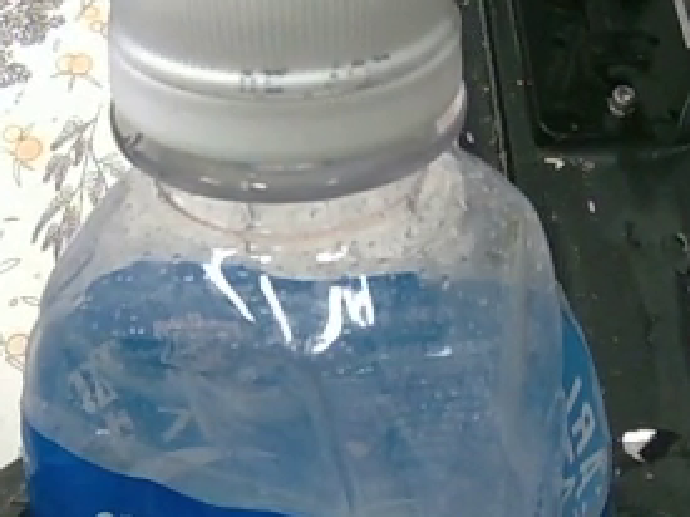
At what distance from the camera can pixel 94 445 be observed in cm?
9.3

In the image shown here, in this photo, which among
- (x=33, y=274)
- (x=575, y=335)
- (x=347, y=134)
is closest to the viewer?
(x=347, y=134)

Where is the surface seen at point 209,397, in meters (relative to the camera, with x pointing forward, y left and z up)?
(0.088, 0.012, -0.013)

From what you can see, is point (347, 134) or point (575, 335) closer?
point (347, 134)

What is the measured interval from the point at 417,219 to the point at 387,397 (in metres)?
0.016

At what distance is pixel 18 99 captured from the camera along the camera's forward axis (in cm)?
41.5

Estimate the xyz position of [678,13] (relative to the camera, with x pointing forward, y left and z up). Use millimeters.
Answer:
(445, -147, 107)

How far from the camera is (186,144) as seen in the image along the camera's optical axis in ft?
0.258

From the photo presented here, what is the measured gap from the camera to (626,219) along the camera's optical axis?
39.3cm

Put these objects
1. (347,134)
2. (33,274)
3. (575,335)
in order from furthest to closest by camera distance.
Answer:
(33,274), (575,335), (347,134)

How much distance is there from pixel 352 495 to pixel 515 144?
13.29 inches

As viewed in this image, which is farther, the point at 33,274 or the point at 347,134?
the point at 33,274

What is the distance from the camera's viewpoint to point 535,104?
1.359 feet

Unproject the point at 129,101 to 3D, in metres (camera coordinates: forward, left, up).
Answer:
(0.080, 0.017, 0.012)

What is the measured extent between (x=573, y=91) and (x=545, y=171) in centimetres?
3.8

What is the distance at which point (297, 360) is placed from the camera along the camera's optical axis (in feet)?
0.282

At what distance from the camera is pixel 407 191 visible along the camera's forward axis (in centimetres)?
8.5

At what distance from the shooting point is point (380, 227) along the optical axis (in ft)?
0.280

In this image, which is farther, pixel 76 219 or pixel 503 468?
pixel 76 219

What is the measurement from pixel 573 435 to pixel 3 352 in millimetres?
295

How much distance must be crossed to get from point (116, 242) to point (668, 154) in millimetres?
355

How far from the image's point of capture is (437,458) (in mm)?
88

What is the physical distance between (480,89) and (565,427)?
1.120ft
